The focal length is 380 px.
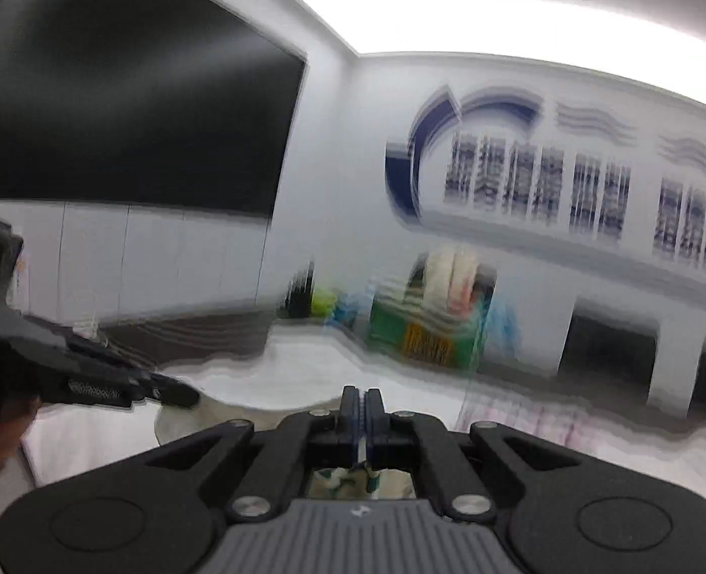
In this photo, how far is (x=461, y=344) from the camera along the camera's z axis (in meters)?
0.801

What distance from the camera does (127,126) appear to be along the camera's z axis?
62.49 inches

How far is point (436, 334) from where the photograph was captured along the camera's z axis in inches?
32.33

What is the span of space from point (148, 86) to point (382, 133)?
1953 mm

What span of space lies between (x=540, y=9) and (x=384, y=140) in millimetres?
1714

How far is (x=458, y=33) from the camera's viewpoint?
2459 mm

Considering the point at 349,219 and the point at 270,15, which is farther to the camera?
the point at 349,219

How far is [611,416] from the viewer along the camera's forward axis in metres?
0.675

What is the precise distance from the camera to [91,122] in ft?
4.563

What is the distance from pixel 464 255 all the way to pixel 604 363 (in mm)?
955

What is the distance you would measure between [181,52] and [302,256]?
1.921 meters

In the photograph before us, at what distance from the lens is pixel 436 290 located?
77.53 inches

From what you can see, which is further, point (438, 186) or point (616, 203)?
point (438, 186)

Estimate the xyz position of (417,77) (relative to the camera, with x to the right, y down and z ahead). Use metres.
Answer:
(0.534, -1.800, 2.830)

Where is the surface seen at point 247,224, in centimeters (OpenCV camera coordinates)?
(-75.8, -44.9, 259.1)

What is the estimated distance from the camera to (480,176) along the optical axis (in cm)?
264.1

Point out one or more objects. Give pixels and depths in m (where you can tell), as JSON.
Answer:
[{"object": "large black screen", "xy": [121, 99], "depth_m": 1.494}, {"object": "pink-patterned cloth", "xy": [525, 412]}]
